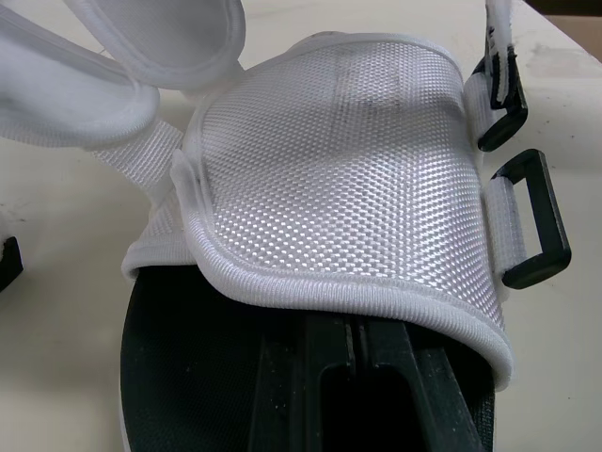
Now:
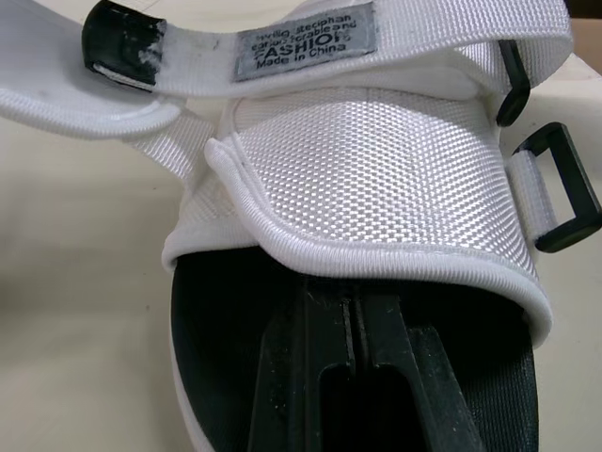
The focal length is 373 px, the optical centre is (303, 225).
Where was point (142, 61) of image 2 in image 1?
moved
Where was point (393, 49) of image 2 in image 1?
moved
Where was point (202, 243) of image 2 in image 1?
moved
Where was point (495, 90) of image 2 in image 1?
moved
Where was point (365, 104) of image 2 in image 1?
moved
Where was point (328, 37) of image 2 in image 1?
moved
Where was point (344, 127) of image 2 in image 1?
moved
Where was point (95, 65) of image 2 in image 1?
moved
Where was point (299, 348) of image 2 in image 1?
on the gripper
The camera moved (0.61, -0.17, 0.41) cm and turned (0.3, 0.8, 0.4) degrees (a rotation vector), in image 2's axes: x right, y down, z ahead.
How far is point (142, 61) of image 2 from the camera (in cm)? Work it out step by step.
Match in image 1: it moved, so can't triangulate
Estimated depth ≈ 10.0 cm
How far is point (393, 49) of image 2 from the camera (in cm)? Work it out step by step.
Match in image 1: it moved, so can't triangulate
Estimated depth ≈ 9.2 cm
